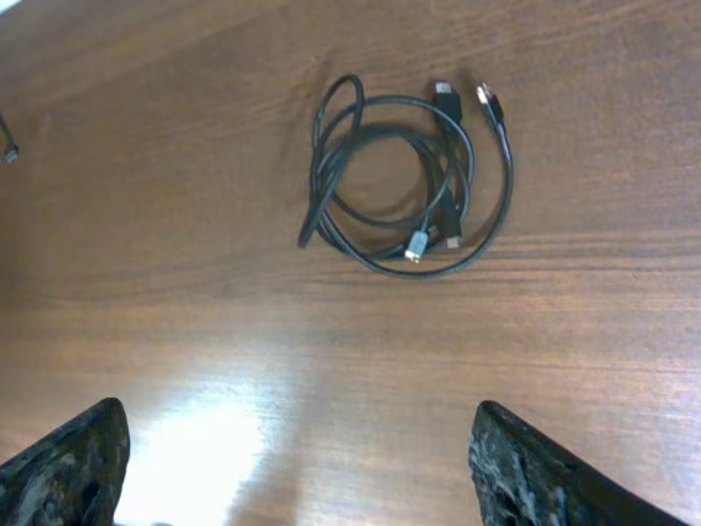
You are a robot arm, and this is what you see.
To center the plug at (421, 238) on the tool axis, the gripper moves 3.9 inches right and 2.9 inches down.
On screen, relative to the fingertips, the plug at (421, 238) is higher.
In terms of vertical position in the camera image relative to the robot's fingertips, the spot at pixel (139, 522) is further down.
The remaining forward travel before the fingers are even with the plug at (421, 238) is 11.5 inches.
